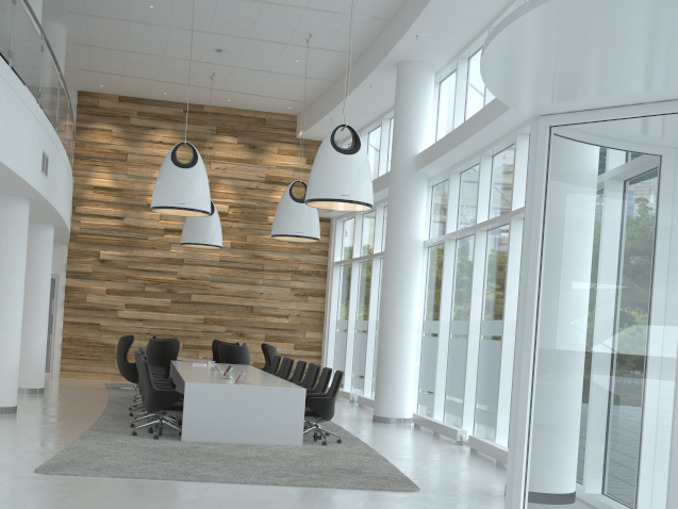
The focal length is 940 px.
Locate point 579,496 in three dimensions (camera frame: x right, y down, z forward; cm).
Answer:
(167, 167, 636)

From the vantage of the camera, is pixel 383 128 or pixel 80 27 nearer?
pixel 80 27

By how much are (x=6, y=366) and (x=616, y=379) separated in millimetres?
9754

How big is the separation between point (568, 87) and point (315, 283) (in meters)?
17.4

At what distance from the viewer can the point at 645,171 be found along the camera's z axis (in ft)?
20.8

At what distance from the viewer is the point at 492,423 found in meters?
12.8

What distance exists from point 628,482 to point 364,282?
49.4ft

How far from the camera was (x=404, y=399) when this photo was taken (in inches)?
625

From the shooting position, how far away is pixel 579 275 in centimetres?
657

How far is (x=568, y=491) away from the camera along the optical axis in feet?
21.1

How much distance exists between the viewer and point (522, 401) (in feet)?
22.0

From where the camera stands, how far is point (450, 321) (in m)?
15.3

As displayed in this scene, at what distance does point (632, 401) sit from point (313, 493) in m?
3.32

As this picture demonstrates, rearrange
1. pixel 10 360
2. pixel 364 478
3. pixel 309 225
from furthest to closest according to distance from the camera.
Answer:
1. pixel 309 225
2. pixel 10 360
3. pixel 364 478

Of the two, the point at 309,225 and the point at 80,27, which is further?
the point at 80,27

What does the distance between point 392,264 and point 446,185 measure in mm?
1642

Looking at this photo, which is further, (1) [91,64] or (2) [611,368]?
(1) [91,64]

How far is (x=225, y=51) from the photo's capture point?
18.6 meters

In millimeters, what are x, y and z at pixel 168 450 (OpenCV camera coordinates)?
(-1914, 2204, 10508)

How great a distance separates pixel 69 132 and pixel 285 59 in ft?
14.2

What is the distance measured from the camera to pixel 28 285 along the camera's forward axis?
1717 cm

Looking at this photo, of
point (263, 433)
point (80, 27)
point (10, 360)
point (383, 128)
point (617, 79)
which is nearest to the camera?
point (617, 79)

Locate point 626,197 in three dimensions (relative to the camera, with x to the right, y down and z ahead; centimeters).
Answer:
(195, -38, 640)
